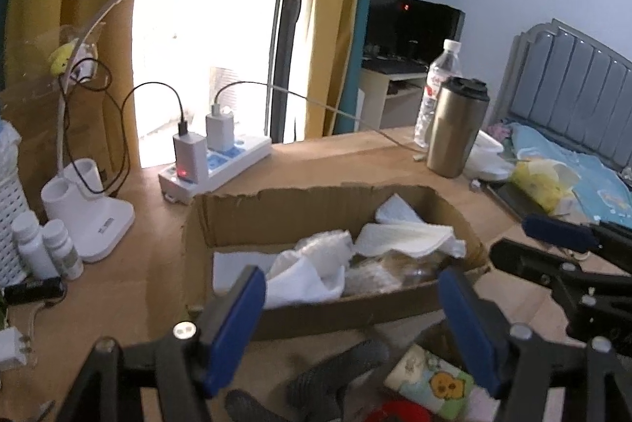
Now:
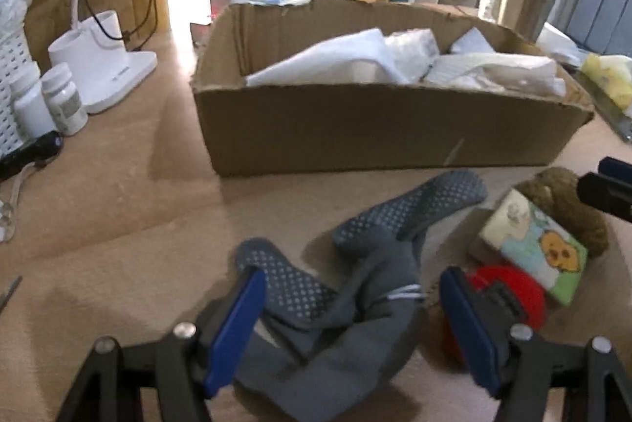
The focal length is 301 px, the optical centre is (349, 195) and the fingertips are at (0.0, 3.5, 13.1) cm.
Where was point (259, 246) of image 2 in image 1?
[238, 394]
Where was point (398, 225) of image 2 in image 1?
[326, 384]
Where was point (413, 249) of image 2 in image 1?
[336, 398]
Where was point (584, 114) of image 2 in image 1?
[482, 271]
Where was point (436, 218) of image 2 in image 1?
[352, 377]
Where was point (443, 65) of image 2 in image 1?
[367, 238]
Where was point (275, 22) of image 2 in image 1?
[231, 210]
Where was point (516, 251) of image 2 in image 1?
[410, 391]
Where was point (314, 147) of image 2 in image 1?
[269, 331]
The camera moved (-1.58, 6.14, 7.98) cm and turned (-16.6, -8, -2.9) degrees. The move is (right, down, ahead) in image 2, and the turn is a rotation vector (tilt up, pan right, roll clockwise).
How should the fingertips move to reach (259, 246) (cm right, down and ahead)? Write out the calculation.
Same point in image 1: (238, 394)
Lens distortion: too large to triangulate
Estimated depth ~ 13.7 cm
Right of the camera ~ -4.3 cm
Down from the camera ~ 2.4 cm
From the fingertips = (right, down, depth) - fingertips = (-4.3, 2.4, 13.7) - (0.0, 3.5, 13.1) = (-4.3, -1.1, 0.6) cm
Between the fingers? maybe
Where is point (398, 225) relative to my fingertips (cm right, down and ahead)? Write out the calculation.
Same point in image 1: (326, 384)
Lens distortion: too large to triangulate
Estimated depth ~ 13.3 cm
Right of the camera = (x - centre x) * depth / focal length = (398 - 349) * 13.3 / 301 = 2.2 cm
Down from the camera = (y - centre y) * depth / focal length = (225 - 195) * 13.3 / 301 = 1.3 cm
From the fingertips = (right, down, depth) - fingertips = (2.2, 1.3, 13.3) - (0.0, 3.5, 13.1) = (2.2, -2.2, 0.2) cm
Between the fingers? no
